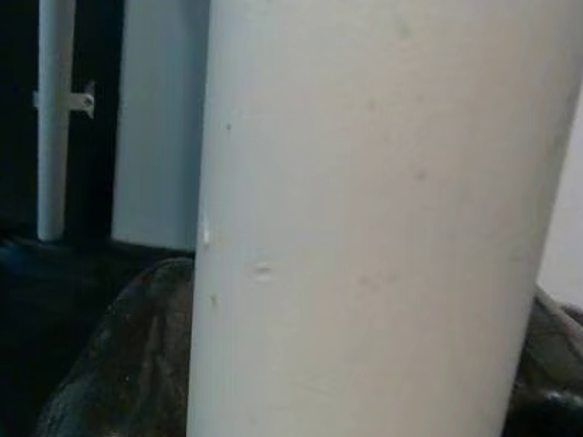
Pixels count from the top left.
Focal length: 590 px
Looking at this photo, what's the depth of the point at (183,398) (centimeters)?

6.4

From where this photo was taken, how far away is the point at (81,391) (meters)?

0.062

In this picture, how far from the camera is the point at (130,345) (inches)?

2.6

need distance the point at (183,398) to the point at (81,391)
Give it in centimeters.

1.1

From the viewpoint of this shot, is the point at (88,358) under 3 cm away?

No

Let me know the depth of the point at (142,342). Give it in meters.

0.066

